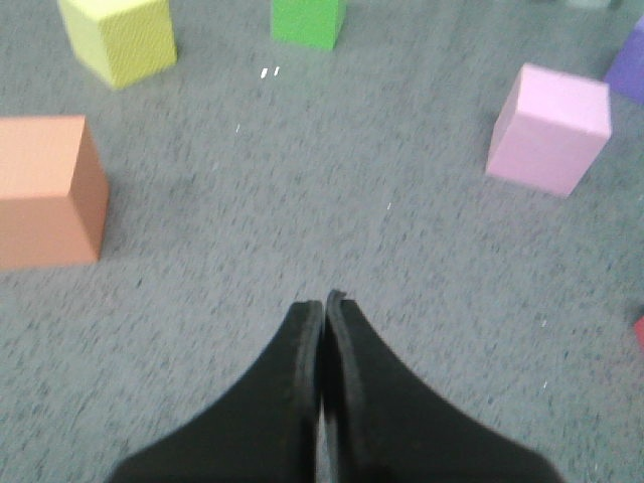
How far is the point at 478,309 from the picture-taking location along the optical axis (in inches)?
11.91

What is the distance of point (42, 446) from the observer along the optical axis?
23.4 centimetres

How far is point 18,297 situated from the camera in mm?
282

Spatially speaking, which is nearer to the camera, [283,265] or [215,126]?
[283,265]

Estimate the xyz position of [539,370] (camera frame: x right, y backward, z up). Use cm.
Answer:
(12.2, -28.1, -8.6)

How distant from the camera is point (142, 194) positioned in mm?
338

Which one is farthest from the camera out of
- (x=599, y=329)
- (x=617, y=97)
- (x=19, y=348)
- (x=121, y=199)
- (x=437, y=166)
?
(x=617, y=97)

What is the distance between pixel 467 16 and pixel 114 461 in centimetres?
51.5

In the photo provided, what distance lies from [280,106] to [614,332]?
0.289 metres

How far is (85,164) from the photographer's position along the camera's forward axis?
0.938 feet

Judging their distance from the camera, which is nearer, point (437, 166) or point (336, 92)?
point (437, 166)

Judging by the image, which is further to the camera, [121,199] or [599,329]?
[121,199]

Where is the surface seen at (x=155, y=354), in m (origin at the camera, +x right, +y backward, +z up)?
(-0.090, -0.267, -0.073)

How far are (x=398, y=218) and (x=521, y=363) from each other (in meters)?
0.119

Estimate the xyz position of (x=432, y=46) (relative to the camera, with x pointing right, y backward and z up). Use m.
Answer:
(0.108, -0.491, 0.170)

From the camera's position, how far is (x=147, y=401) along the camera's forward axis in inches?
9.88

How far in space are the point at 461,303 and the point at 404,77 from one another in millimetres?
234

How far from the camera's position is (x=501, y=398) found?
0.268m

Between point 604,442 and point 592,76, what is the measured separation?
35.5 centimetres

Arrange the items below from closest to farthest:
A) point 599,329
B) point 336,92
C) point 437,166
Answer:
point 599,329 → point 437,166 → point 336,92

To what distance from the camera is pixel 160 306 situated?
28.6cm

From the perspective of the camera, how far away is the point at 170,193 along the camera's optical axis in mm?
341
